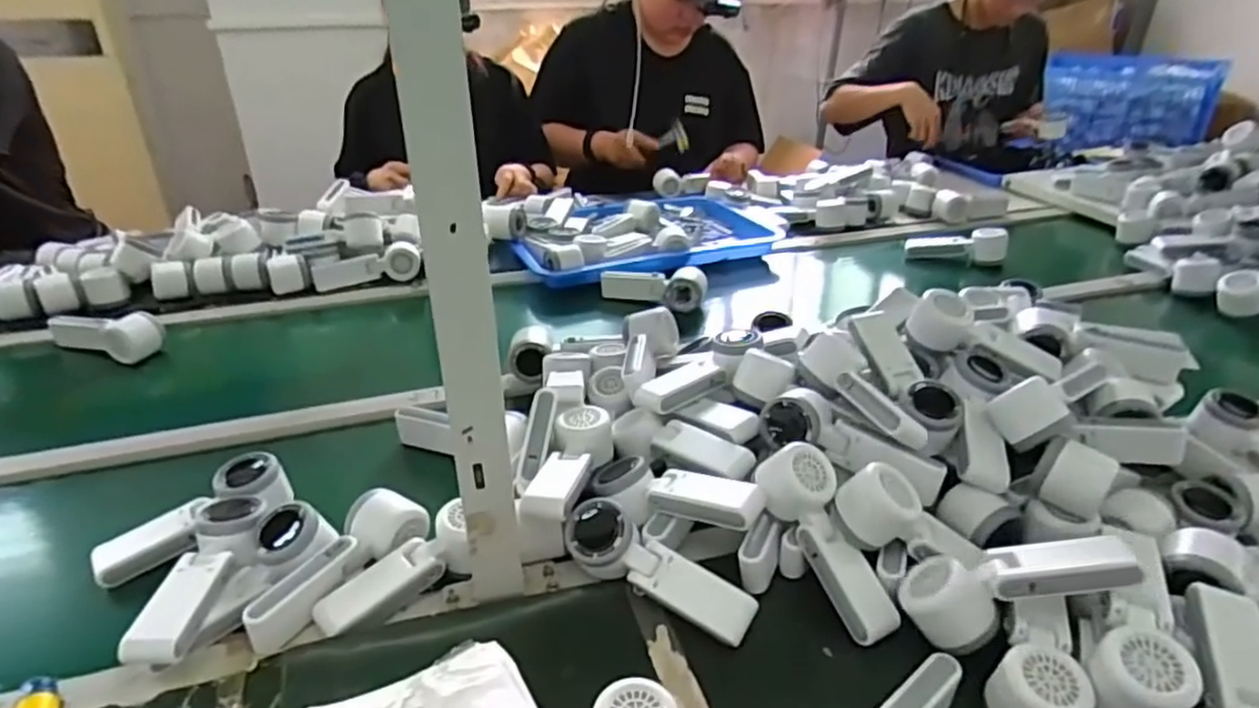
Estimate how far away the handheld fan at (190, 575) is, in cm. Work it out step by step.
Opposite edges: (249, 497), (146, 665)
Actual size ~ 16.5 cm
Size in the image = sqrt((249 - 146)**2 + (665 - 497)**2) = 197 px
Focal length ~ 730 px
Distance = focal length * actual size / size in the image = 730 * 16.5 / 197 = 61.1 cm
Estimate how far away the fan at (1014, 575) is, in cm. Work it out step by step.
Opposite edges: (911, 620), (1116, 536)
Actual size ~ 16.8 cm
Size in the image = sqrt((1116 - 911)**2 + (620 - 536)**2) = 222 px
Distance = focal length * actual size / size in the image = 730 * 16.8 / 222 = 55.2 cm
